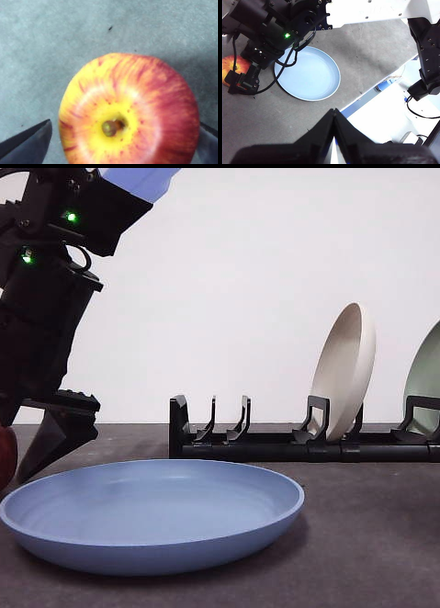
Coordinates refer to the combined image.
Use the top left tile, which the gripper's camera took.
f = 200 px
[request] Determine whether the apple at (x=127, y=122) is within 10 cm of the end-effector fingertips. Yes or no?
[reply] yes
